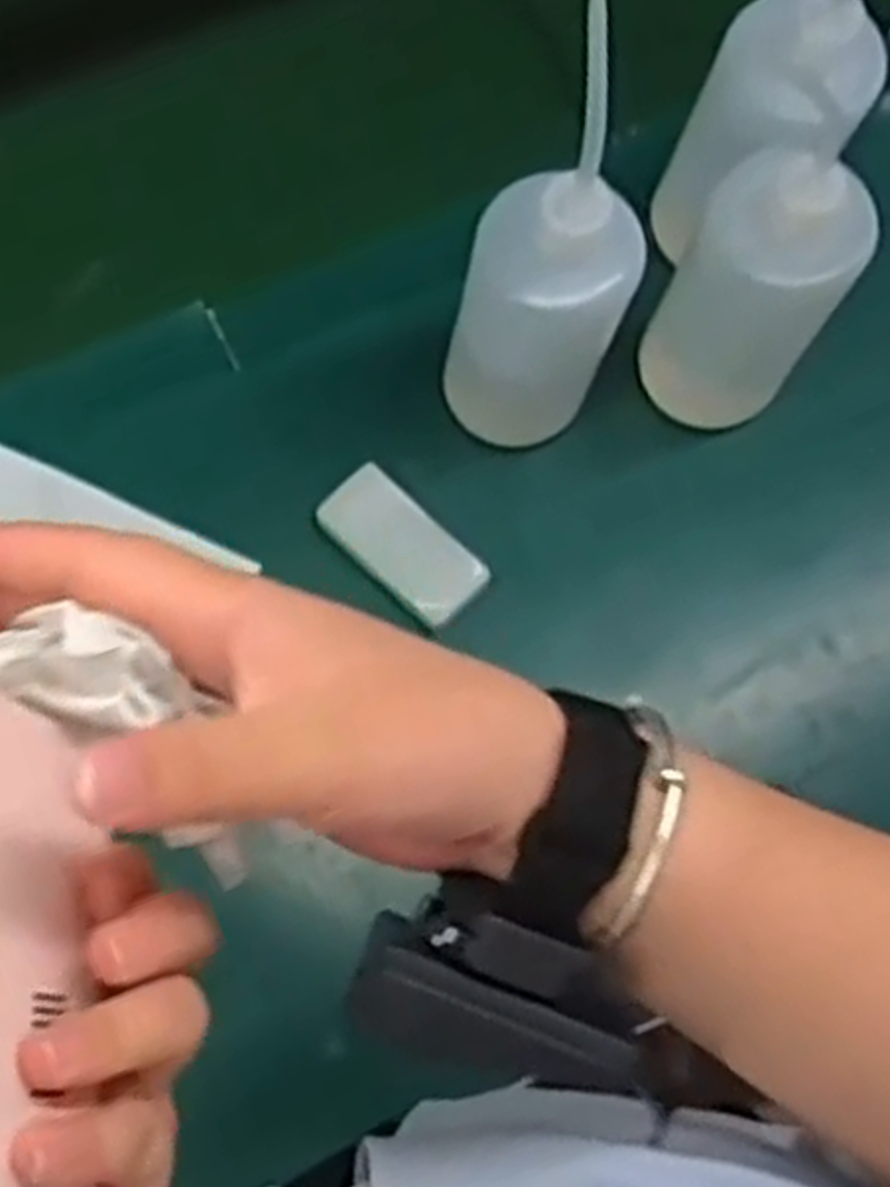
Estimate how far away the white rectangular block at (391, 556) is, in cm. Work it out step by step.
Edges: (336, 487), (467, 607)
True size ≈ 9.3 cm
Size in pixels = √((467 − 336)² + (607 − 487)²) = 178 px
Focal length ≈ 1370 px
Depth = focal length × true size ÷ size in pixels = 1370 × 9.3 ÷ 178 = 71.6 cm
